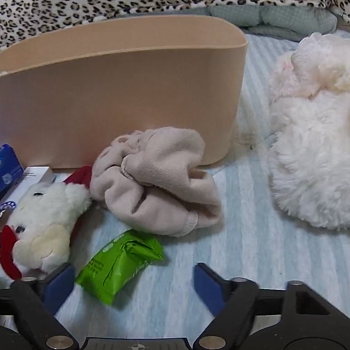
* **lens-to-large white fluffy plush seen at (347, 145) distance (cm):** 16.7
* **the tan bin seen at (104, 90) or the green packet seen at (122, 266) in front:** green packet
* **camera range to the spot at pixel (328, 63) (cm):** 18.8
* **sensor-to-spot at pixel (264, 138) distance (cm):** 27.9
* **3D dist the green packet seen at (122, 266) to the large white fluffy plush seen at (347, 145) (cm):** 18.5
